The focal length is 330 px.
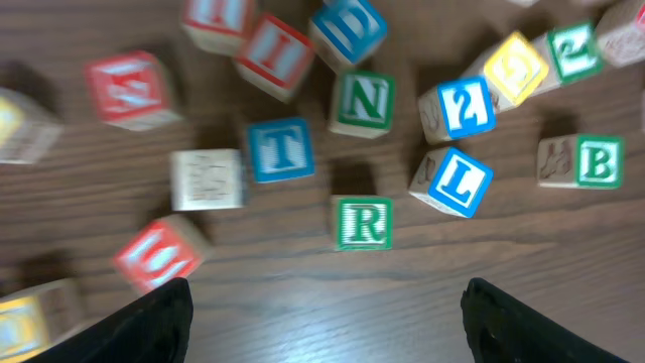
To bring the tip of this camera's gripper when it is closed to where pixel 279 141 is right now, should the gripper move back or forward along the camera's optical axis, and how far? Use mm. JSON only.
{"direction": "forward", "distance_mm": 73}

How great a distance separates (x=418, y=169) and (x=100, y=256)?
0.197 m

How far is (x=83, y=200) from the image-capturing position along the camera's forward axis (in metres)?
0.186

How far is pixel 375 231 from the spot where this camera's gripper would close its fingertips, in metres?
0.085

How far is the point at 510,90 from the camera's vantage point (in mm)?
183

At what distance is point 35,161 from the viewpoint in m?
0.183

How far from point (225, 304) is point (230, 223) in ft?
0.159

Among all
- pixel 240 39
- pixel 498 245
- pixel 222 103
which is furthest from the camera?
pixel 498 245

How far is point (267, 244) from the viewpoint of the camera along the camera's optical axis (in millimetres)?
198

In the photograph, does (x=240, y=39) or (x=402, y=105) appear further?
(x=402, y=105)

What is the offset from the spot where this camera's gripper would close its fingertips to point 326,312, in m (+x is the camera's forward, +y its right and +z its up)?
(0.107, 0.001, -0.047)

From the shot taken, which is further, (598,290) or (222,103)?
(598,290)

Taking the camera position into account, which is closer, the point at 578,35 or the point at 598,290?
the point at 578,35

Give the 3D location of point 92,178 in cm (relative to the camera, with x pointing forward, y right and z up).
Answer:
(18.7, -13.4, 0.2)

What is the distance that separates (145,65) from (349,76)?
10.2cm

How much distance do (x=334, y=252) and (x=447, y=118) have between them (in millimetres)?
103

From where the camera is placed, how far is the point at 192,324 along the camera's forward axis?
19.3 centimetres

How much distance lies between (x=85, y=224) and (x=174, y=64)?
106 mm

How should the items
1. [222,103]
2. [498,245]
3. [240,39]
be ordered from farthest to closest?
[498,245], [222,103], [240,39]

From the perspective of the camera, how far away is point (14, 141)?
162 millimetres

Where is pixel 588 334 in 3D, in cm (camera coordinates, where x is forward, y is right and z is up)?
(22.3, 18.1, -10.5)

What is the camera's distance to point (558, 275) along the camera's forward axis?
0.221 m

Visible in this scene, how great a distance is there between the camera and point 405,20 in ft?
0.681

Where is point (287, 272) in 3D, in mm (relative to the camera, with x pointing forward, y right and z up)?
(200, -23, -55)

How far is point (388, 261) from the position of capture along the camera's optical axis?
0.679 feet

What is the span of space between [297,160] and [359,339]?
121 millimetres

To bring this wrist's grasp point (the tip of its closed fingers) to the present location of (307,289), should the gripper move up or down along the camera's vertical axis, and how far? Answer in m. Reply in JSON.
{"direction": "down", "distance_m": 0.033}
